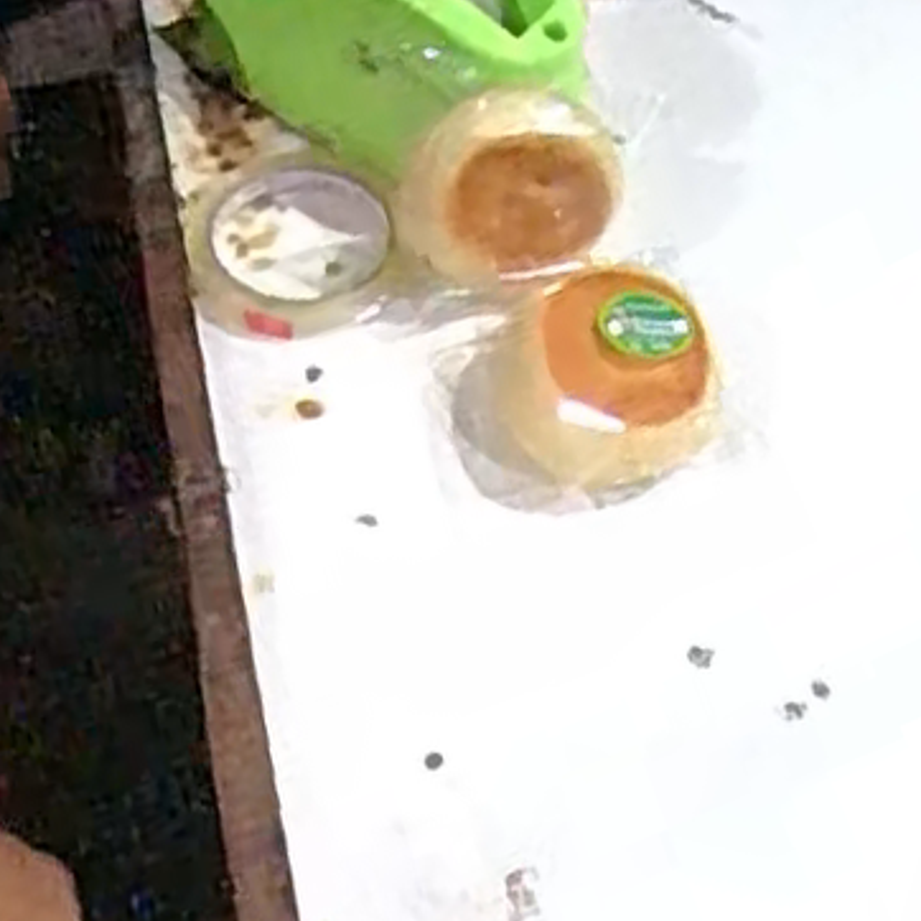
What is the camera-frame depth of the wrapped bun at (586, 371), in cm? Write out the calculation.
Edges: (454, 387), (718, 387)
Actual size parallel to the image plane ≈ 10.4 cm
Apparent size = 718 - 454 = 264 px
Focal length ≈ 1510 px
Depth = focal length × actual size / apparent size = 1510 × 10.4 / 264 = 59.5 cm
